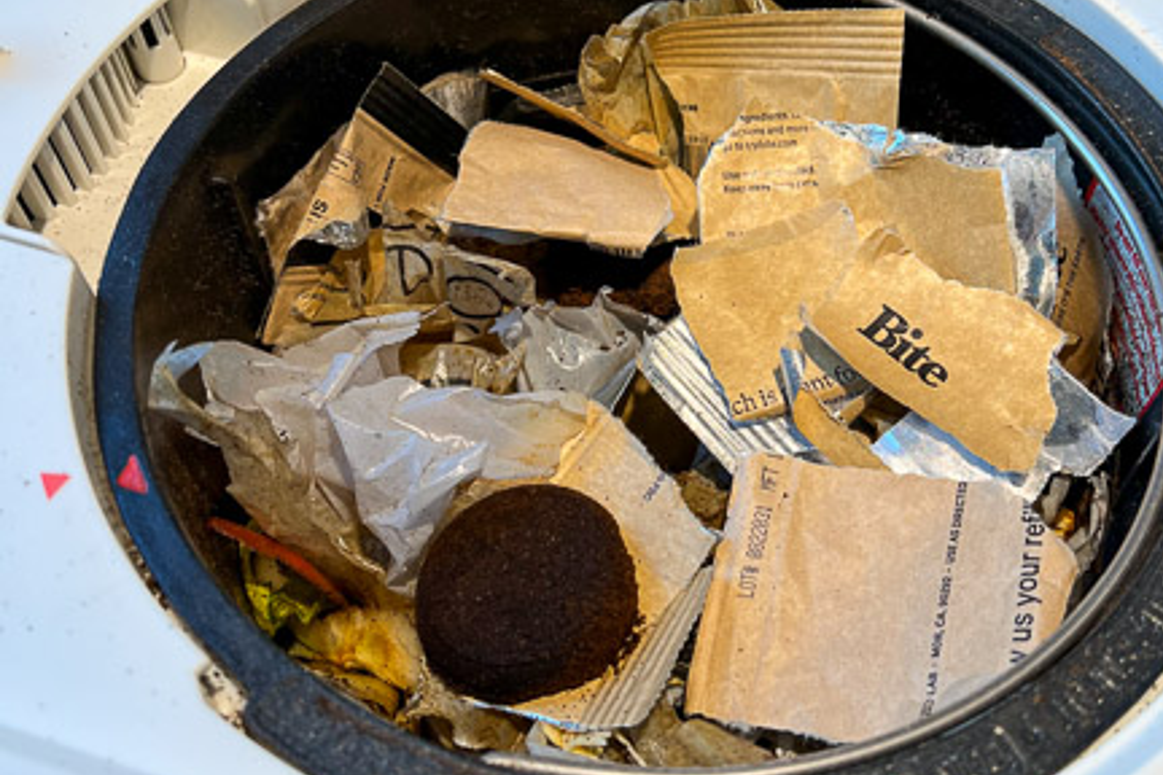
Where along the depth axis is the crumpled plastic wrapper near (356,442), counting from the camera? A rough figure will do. Approximately 48 centimetres.
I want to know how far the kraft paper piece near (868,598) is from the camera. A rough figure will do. Approximately 47 centimetres.
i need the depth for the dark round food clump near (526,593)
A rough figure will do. Approximately 46 centimetres.
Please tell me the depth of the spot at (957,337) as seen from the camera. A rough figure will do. Approximately 48 centimetres.
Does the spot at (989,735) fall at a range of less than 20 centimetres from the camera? No.
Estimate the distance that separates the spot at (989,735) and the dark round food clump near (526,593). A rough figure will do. Approximately 9 centimetres.
